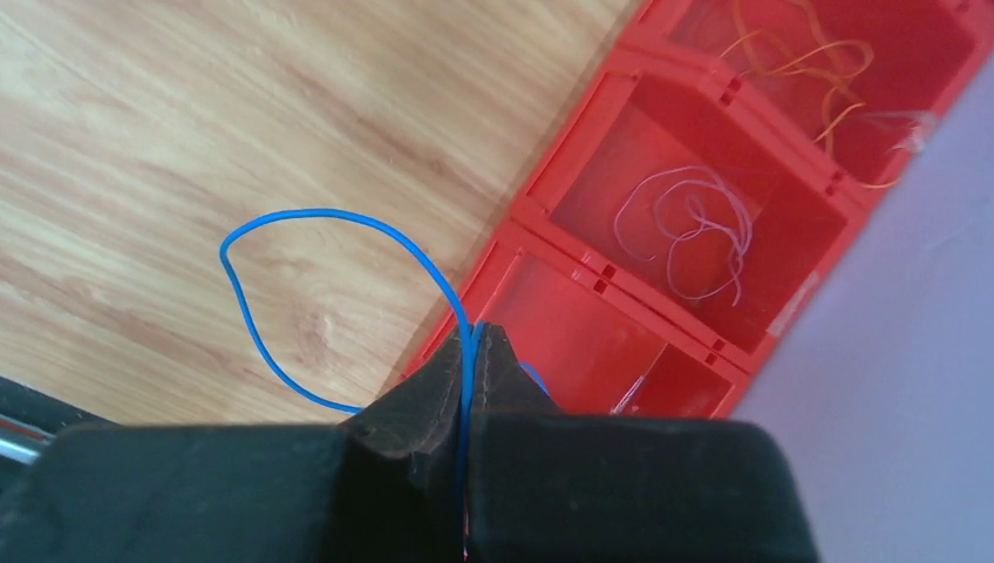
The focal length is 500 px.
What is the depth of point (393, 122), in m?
0.32
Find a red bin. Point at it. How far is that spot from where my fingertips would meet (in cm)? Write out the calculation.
Where the fingertips would meet: at (471, 339), depth: about 14.9 cm
Red bin: at (563, 153), depth: about 30.7 cm
Ahead = object depth - fingertip depth = 30.7 - 14.9 = 15.8 cm
Right of the fingertips: about 4.9 cm
Down from the fingertips: about -9.5 cm
Distance = sqrt(ahead^2 + right^2 + down^2) = sqrt(15.8^2 + 4.9^2 + (-9.5)^2) = 19.1 cm
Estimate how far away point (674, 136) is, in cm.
34.9
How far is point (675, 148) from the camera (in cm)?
35.3
